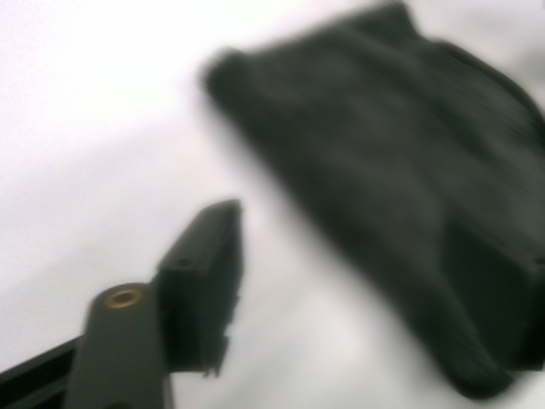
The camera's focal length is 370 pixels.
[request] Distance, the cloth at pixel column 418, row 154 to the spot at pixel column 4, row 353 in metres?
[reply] 0.193
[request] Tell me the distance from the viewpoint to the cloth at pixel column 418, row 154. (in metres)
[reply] 0.186
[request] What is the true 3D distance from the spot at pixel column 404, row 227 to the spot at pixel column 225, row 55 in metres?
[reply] 0.130
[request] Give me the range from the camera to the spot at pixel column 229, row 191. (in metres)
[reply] 0.182
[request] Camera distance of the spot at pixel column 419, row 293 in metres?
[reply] 0.155
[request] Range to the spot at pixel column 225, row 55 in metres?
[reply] 0.202
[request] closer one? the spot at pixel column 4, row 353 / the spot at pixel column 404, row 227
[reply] spot at pixel column 4, row 353
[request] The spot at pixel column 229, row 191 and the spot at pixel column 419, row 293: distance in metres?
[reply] 0.099
